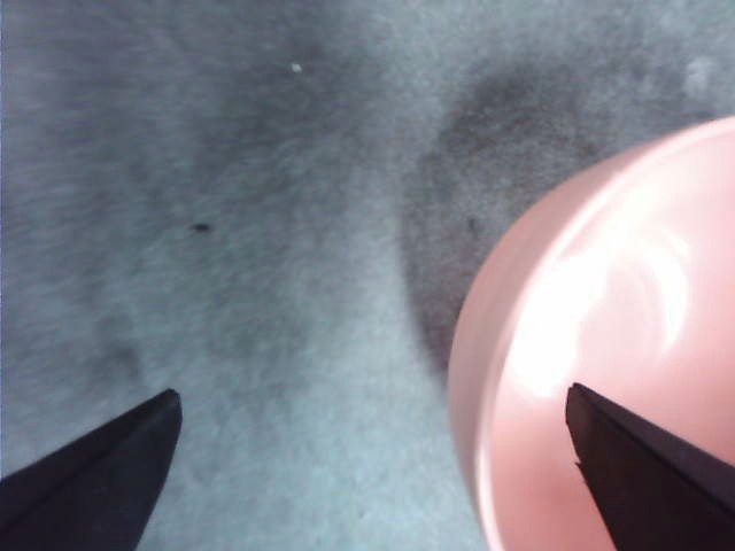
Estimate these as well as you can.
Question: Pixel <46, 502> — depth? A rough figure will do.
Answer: 8 cm

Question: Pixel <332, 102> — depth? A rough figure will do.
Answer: 13 cm

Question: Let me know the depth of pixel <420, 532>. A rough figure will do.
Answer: 16 cm

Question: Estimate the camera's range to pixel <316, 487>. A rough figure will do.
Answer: 15 cm

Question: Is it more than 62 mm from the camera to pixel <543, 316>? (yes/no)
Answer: yes

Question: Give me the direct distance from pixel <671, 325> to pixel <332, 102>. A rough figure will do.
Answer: 12 cm

